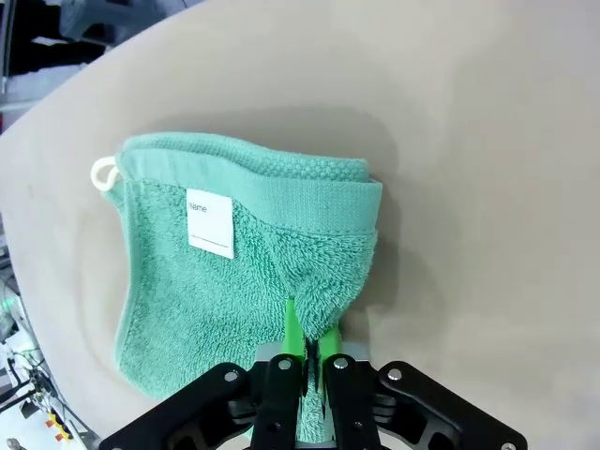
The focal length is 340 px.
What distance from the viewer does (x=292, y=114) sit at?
0.15m

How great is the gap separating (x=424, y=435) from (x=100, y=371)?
1.419 ft

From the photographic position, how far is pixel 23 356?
3.893ft

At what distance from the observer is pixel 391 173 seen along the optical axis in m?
0.14

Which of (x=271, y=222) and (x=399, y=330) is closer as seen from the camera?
(x=271, y=222)

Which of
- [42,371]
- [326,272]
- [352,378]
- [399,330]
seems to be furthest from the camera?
[42,371]

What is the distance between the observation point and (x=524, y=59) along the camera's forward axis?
9.7cm

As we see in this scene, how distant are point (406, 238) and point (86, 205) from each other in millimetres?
268

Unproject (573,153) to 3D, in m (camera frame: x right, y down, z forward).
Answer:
(0.104, -0.030, 0.097)

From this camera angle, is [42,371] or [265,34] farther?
[42,371]

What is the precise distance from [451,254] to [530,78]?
0.262 ft

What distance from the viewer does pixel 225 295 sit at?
16.2cm

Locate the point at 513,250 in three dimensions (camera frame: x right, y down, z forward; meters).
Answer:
(0.086, 0.007, 0.119)

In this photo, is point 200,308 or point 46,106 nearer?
point 200,308

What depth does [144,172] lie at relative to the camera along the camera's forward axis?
0.539 ft

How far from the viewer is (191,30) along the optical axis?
0.16 m

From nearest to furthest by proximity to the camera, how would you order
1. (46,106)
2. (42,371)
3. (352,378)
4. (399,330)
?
(352,378) → (399,330) → (46,106) → (42,371)

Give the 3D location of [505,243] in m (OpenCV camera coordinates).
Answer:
(0.083, 0.004, 0.120)

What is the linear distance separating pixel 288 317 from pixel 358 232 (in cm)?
4.2

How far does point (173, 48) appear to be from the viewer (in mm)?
170

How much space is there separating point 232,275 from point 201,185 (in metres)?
0.04

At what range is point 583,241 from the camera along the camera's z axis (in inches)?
4.05
